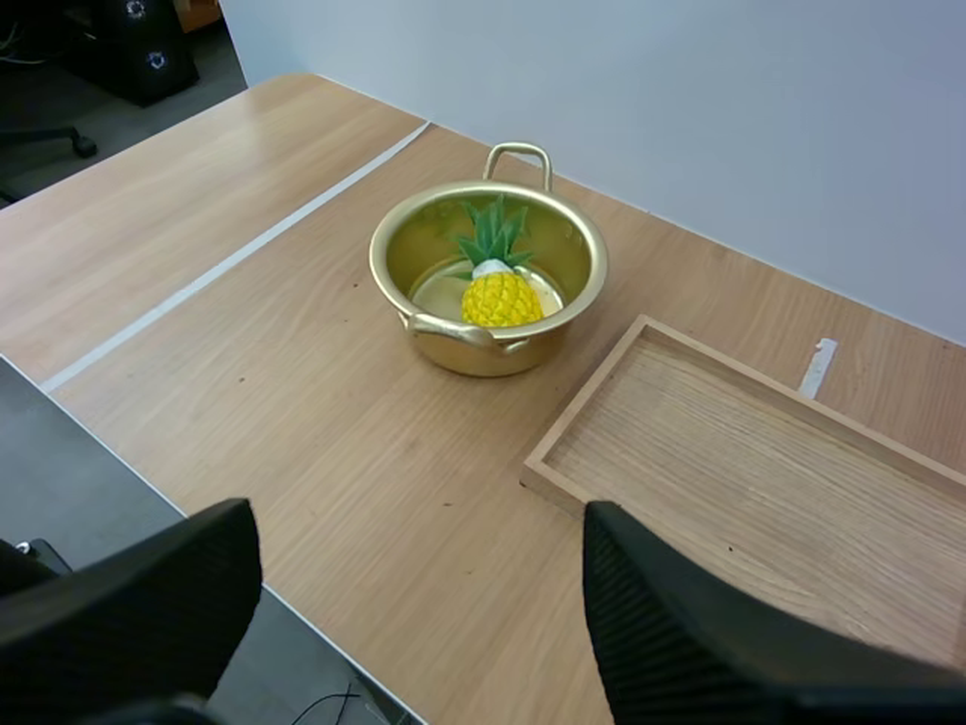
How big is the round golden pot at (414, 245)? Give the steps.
Real size ≈ 15.8 cm
Edge pixels: (443, 185), (548, 357)
Size in the image = sqrt((548 - 443)^2 + (357 - 185)^2) = 202 px
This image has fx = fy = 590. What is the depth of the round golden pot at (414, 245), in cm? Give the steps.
Depth = focal length * real size / size in the image = 590 * 15.8 / 202 = 46.1 cm
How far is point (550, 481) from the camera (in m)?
0.35
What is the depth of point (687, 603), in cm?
7.3
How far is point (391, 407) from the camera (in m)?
0.41
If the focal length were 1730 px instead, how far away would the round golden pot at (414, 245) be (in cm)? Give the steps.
Depth = focal length * real size / size in the image = 1730 * 15.8 / 202 = 135.3 cm
